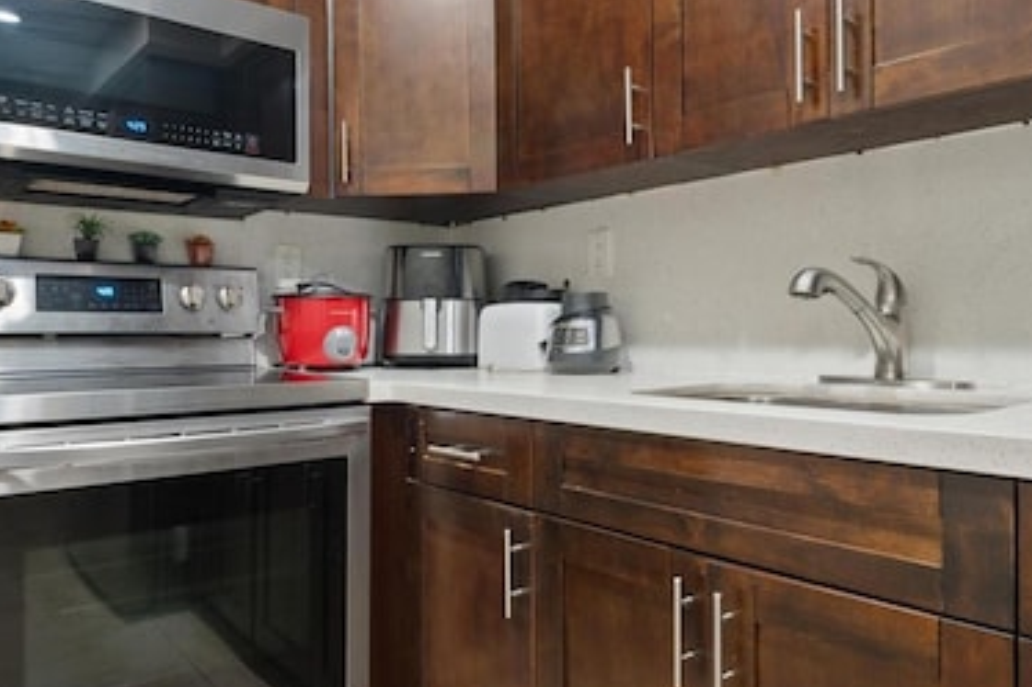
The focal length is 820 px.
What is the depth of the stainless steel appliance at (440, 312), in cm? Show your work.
Opposite edges: (437, 243), (437, 366)
Physical size: about 33.4 cm
Size in the image = 366 - 243 = 123 px
Distance = focal length * physical size / size in the image = 820 * 33.4 / 123 = 222.7 cm
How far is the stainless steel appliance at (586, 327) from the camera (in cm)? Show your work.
Opposite edges: (586, 291), (586, 374)
Physical size: about 19.4 cm
Size in the image = 374 - 291 = 83 px
Distance = focal length * physical size / size in the image = 820 * 19.4 / 83 = 191.7 cm
